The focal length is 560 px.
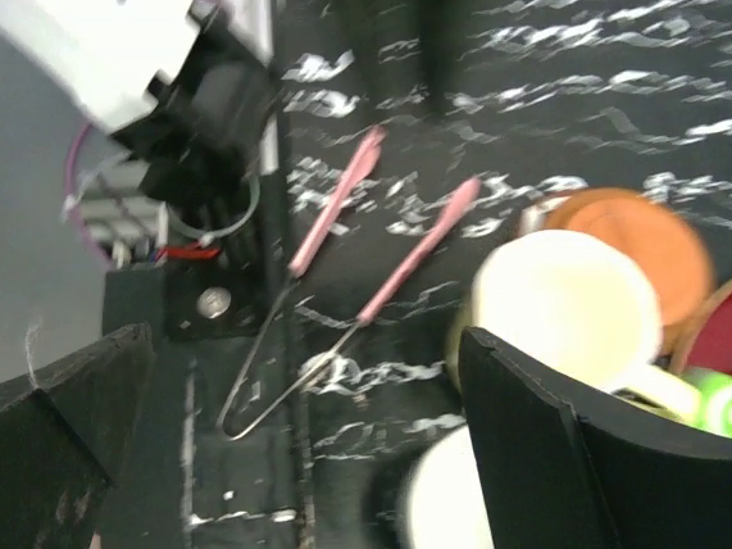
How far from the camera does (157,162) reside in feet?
0.973

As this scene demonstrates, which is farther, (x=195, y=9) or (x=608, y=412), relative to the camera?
(x=195, y=9)

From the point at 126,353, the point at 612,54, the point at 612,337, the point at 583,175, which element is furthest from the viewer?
the point at 612,54

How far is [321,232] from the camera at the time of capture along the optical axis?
0.391m

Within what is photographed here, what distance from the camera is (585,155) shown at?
435 mm

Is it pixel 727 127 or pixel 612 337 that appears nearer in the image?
pixel 612 337

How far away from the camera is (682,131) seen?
449 mm

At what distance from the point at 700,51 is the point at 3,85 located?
1.915 ft

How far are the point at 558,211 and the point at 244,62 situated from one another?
0.218 metres

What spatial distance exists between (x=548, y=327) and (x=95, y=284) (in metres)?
0.295

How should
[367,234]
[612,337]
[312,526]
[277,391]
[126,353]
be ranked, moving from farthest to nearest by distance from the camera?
[367,234]
[277,391]
[312,526]
[612,337]
[126,353]

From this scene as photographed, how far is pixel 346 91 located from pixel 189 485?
0.314m

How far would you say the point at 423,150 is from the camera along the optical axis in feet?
1.412

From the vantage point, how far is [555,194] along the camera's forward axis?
41.9 cm

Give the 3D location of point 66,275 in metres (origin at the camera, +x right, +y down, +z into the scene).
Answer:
(-0.211, 0.000, 0.375)

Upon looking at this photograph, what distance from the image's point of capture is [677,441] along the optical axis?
2.90 inches

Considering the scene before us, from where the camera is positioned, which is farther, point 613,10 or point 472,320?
point 613,10

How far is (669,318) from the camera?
0.341 metres

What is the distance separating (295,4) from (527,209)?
0.897 ft

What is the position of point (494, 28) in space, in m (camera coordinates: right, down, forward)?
(0.109, -0.211, 0.484)

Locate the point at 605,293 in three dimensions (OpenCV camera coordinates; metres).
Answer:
(0.112, 0.009, 0.268)

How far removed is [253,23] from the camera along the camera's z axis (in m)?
0.477

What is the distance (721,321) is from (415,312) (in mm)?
201
